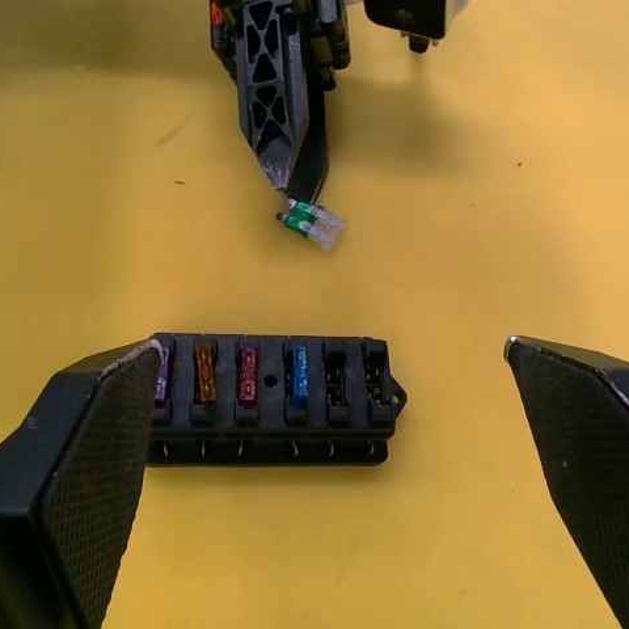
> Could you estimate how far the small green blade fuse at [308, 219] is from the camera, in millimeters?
About 236 millimeters.
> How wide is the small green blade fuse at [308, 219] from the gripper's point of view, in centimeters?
Best guess: 1.6 centimeters.
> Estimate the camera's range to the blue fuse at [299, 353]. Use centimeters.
17.6 centimeters or so.
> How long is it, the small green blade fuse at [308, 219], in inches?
It measures roughly 1.0 inches.
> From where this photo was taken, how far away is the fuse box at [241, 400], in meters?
It's 0.169 meters away.
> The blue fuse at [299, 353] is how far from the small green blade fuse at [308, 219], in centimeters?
I get 8.2 centimeters.
